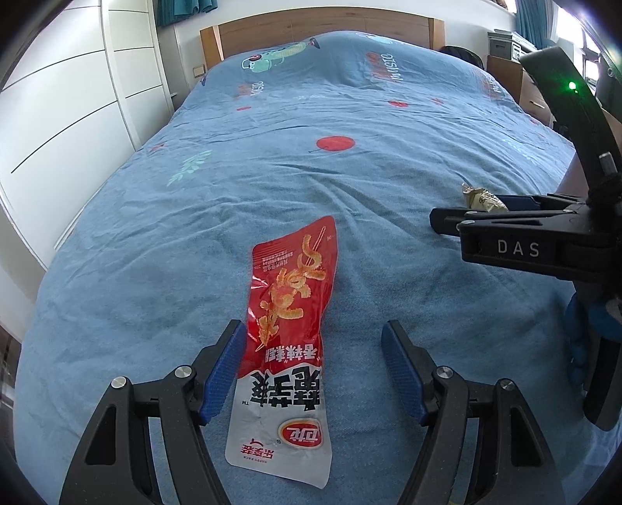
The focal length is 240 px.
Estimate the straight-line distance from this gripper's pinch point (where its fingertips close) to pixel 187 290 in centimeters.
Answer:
8.3

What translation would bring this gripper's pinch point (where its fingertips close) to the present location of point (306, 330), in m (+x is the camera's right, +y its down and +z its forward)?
(-0.002, -0.003, -0.022)

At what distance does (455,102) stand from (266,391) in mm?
810

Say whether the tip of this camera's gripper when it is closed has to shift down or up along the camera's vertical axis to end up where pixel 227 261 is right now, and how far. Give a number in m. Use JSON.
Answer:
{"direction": "up", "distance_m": 0.036}

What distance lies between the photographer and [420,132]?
26.9 cm

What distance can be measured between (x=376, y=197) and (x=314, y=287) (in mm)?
99

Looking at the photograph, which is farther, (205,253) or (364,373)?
(205,253)

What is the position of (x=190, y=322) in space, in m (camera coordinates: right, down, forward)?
(-0.072, 0.035, 0.124)

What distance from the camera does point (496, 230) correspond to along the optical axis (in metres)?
0.083

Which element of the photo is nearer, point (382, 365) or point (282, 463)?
point (282, 463)

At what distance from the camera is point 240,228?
0.168m

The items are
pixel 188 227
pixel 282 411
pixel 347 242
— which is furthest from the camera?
pixel 188 227

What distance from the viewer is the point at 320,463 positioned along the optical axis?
7.3 centimetres

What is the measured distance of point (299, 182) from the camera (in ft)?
0.659

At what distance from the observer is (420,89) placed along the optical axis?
0.598 metres

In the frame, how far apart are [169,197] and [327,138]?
0.655 ft

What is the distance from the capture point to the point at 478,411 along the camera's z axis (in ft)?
0.183

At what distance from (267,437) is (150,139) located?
2.564 ft

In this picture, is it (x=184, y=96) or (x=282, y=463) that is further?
(x=184, y=96)

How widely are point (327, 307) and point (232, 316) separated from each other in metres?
0.052

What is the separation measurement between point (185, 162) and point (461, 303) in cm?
37.1

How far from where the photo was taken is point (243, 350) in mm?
105

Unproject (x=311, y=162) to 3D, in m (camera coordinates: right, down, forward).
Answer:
(-0.001, -0.099, 0.223)

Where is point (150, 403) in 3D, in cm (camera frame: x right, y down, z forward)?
(-5.5, 4.8, 5.7)

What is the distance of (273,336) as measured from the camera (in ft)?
0.358

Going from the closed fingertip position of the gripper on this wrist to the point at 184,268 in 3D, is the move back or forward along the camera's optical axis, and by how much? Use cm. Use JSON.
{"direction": "forward", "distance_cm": 2.0}

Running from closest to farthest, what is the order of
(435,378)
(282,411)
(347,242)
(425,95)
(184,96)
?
(435,378) → (282,411) → (347,242) → (425,95) → (184,96)
